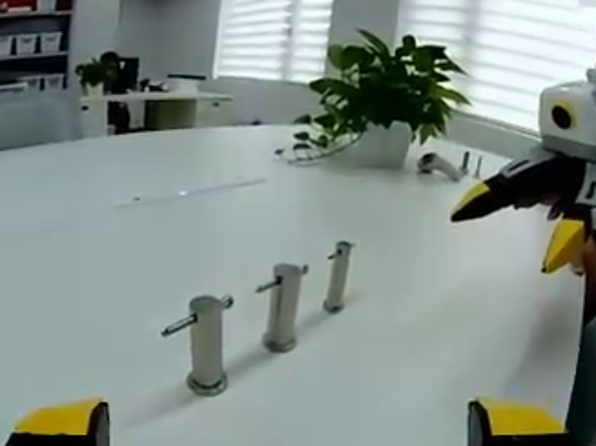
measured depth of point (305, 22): 3.17m
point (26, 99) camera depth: 0.85m
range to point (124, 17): 4.38m
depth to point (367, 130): 0.92m
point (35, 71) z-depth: 3.69m
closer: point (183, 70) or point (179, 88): point (179, 88)
